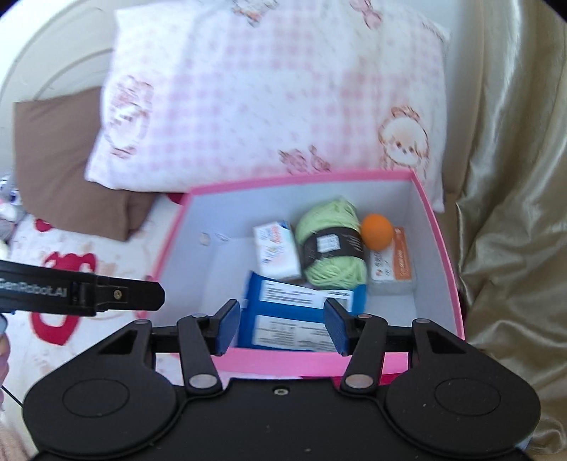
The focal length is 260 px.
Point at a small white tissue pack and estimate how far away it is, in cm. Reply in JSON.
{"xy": [274, 248], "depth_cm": 30.4}
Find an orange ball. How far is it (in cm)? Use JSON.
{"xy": [377, 232], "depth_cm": 28.1}
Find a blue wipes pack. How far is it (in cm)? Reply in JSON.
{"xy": [283, 312], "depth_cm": 25.1}
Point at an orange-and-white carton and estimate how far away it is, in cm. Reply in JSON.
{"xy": [391, 266], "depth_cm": 28.6}
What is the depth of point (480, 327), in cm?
38.3
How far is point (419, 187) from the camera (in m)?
0.257
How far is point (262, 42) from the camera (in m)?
0.322
